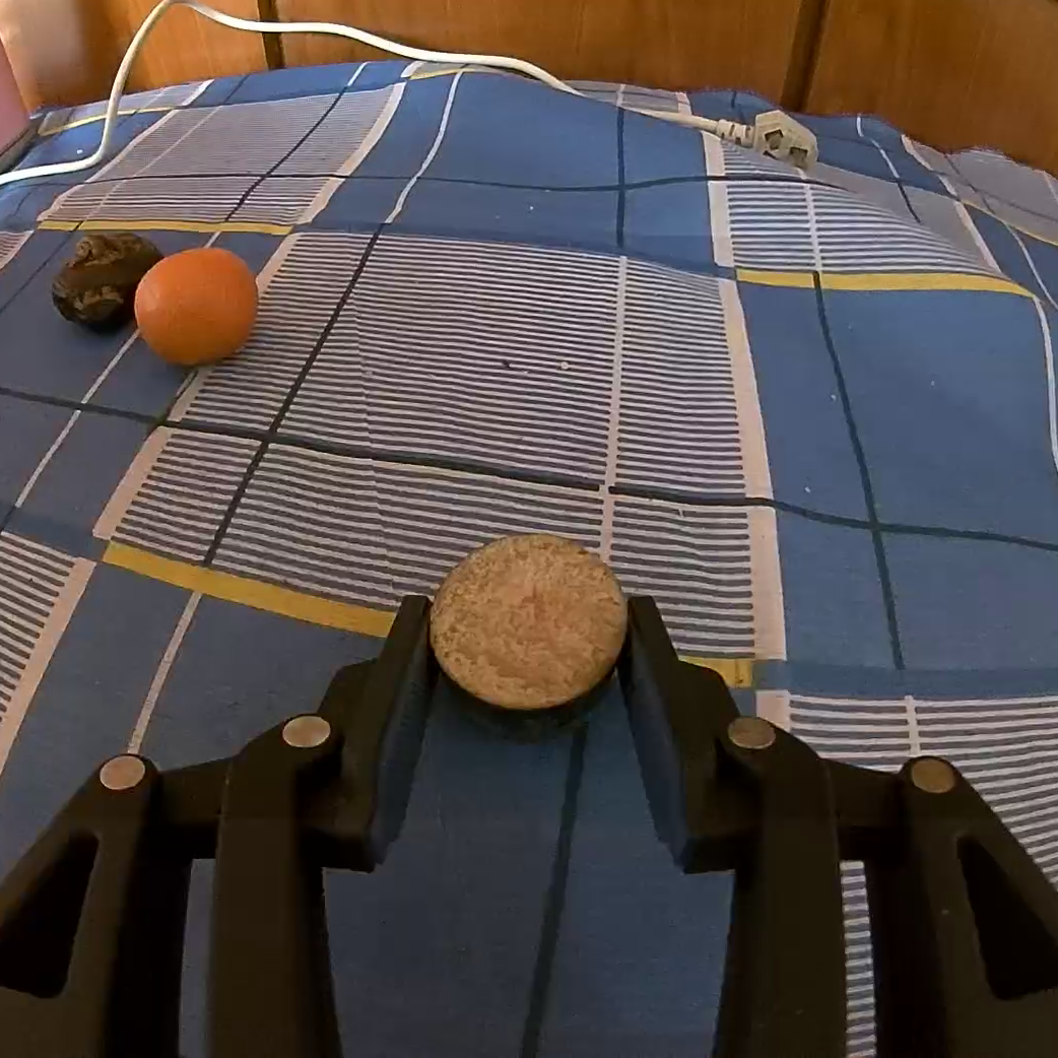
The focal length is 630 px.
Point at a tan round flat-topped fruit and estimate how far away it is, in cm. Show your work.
Position in the image: (528, 633)
Endpoints: (430, 622), (626, 622)
Size in pixels = 626 - 430 = 196 px
True size ≈ 3.4 cm
Distance = focal length · true size / size in pixels = 630 · 3.4 / 196 = 10.9 cm
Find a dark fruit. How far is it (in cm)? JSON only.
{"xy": [100, 292], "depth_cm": 18.0}
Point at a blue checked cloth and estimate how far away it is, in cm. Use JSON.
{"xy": [846, 399], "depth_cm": 18.0}
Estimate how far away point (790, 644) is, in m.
0.128
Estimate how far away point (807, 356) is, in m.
0.191
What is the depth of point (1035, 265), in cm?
25.3
